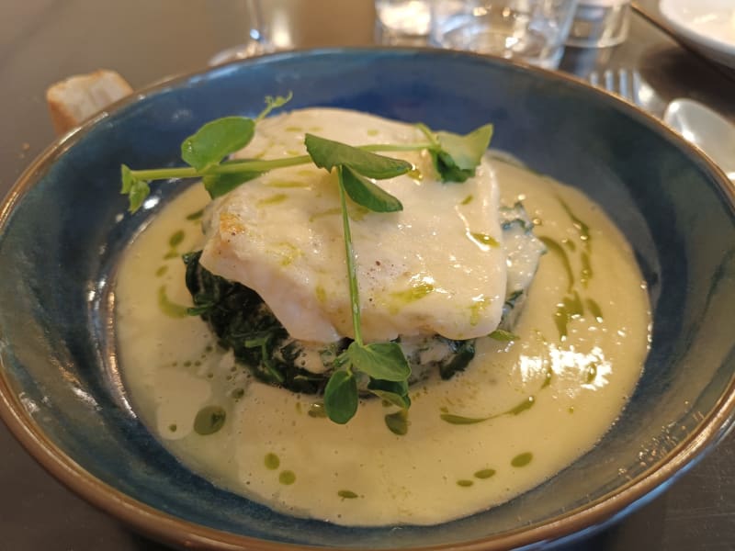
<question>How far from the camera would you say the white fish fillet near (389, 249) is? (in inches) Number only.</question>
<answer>10.4</answer>
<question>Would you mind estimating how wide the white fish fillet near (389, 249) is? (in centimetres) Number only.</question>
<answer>8.1</answer>
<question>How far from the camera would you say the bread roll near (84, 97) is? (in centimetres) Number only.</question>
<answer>35.6</answer>
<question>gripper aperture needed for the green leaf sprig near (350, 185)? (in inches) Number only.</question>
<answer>3.6</answer>
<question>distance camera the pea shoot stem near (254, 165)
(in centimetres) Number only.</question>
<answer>27.7</answer>
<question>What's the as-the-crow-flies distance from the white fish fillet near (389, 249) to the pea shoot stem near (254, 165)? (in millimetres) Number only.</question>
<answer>47</answer>
